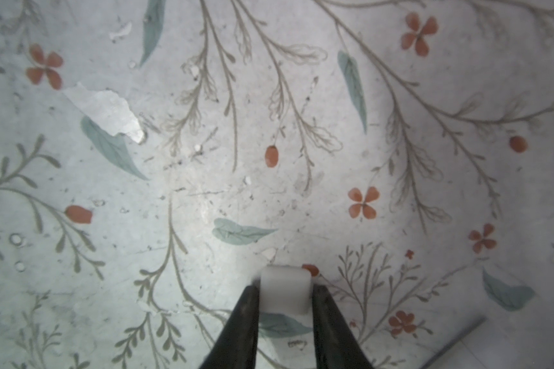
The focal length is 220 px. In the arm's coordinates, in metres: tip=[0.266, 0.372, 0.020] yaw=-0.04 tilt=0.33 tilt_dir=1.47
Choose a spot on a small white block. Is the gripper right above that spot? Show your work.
Small white block: at (284, 282)
Going straight down, the gripper lands at: (287, 300)
Offset right in the image ≈ -0.001 m
Offset up in the image ≈ 0.008 m
Image right, in the arm's axes = (cos(yaw), sin(yaw)) = (cos(-0.04), sin(-0.04)) = (0.999, -0.040)
Image up, in the arm's axes = (-sin(yaw), cos(yaw)) = (0.040, 0.999)
Move = offset right × image right + offset up × image up = -0.001 × (0.999, -0.040) + 0.008 × (0.040, 0.999) = (-0.001, 0.008) m
Goal = tip + move = (0.266, 0.372) + (-0.001, 0.008) = (0.265, 0.380) m
Distance to move = √((-0.001)² + 0.008²) = 0.008 m
Lined up (within 0.02 m)? 0.008 < 0.02, so yes
